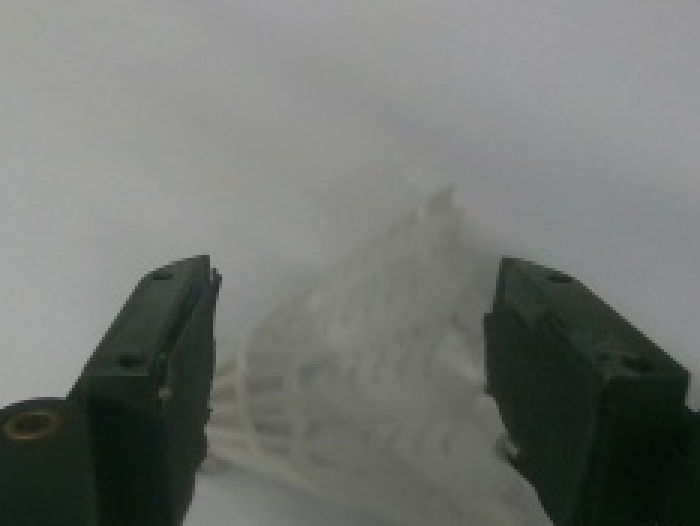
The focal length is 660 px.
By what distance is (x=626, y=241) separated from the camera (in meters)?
0.161

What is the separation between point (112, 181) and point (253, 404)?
0.073 m

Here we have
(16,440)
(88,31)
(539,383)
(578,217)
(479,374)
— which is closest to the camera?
(16,440)

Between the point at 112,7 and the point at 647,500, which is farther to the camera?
the point at 112,7

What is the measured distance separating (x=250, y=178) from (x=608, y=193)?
3.47 inches

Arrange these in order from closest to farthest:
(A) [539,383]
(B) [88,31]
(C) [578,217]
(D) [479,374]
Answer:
(A) [539,383] → (D) [479,374] → (C) [578,217] → (B) [88,31]

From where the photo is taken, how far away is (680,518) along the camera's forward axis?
70 millimetres

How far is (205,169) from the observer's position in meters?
0.168

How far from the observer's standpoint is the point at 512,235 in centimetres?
16.1

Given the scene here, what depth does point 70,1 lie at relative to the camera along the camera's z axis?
188 millimetres

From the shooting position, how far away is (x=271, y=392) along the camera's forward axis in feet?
0.449

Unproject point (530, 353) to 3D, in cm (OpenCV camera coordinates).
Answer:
(2.4, 1.2, 9.2)

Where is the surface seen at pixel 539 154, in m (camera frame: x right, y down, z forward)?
(0.047, -0.027, 0.169)

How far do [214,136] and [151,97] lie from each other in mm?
23

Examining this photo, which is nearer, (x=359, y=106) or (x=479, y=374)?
(x=479, y=374)

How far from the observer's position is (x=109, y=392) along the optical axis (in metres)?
0.068

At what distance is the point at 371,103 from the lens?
0.175m

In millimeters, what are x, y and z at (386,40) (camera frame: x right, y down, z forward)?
(9, -61, 182)

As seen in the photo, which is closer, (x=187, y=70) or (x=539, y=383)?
(x=539, y=383)

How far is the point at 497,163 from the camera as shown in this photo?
0.168m

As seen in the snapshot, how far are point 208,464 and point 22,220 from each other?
0.082 meters

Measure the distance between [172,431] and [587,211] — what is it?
0.124 meters
